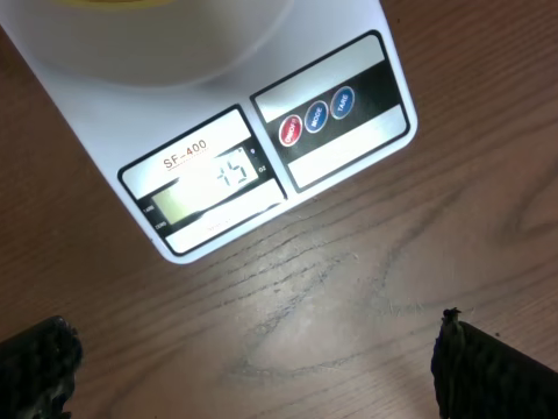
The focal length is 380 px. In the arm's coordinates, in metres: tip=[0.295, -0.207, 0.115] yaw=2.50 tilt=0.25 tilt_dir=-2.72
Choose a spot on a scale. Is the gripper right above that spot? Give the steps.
Scale: pixel (216, 150)
Going straight down, the gripper lands at: (232, 226)
Gap right in the picture ≈ -0.008 m
Gap up in the picture ≈ 0.040 m
Picture right, in the arm's axes = (cos(yaw), sin(yaw)) = (cos(2.50), sin(2.50)) = (-0.801, 0.598)
Picture up, in the arm's axes = (-sin(yaw), cos(yaw)) = (-0.598, -0.801)
Move = gap right * picture right + gap up * picture up = -0.008 * (-0.801, 0.598) + 0.040 * (-0.598, -0.801) = (-0.018, -0.037) m
Goal = tip + move = (0.295, -0.207) + (-0.018, -0.037) = (0.277, -0.244) m
Length of the move = sqrt((-0.018)^2 + (-0.037)^2) = 0.041 m
Lined up (within 0.02 m)? 0.041 >= 0.02, so no
